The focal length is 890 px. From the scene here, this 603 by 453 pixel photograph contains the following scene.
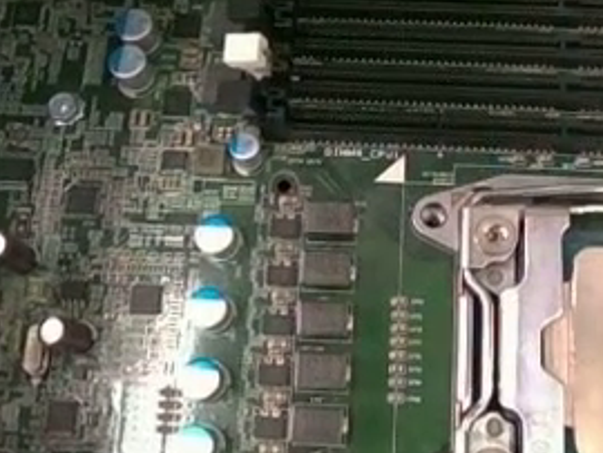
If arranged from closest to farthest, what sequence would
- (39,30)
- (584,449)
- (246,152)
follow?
(584,449), (246,152), (39,30)

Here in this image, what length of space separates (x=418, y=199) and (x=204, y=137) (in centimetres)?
4.9

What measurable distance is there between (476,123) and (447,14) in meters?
0.03

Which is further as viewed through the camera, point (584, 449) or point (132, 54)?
point (132, 54)

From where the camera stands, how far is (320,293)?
0.601 ft

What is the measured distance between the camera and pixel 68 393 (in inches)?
7.28

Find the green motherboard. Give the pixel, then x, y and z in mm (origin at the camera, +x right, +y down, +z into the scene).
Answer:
(356, 311), at (12, 17, 183)

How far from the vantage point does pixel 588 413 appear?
0.547 ft

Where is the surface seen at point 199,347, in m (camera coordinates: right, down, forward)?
(-0.020, 0.024, 0.184)

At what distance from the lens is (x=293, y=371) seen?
178 mm

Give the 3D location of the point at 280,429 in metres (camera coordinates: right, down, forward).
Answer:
(-0.004, 0.040, 0.178)

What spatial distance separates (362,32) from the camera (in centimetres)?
19.6

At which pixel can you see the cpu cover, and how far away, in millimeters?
(510, 353), 172 millimeters

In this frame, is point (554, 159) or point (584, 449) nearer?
point (584, 449)

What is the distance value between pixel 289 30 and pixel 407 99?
0.03 m

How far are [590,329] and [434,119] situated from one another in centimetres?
5.5

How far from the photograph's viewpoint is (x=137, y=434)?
0.18 m

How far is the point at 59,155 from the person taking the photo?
7.81 inches

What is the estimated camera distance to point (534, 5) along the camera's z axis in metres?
0.19
